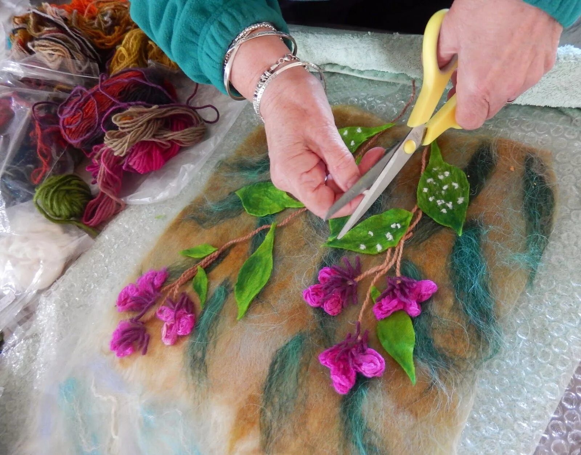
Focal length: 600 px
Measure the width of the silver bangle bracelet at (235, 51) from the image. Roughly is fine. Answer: approximately 6 cm
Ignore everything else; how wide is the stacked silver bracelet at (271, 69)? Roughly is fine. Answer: approximately 7 cm
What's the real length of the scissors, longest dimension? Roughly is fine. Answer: approximately 18 cm
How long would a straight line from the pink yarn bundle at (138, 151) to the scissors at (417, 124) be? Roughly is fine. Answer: approximately 30 cm
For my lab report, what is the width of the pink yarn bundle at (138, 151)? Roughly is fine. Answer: approximately 7 cm
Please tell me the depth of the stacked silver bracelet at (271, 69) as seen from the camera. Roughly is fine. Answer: approximately 47 cm
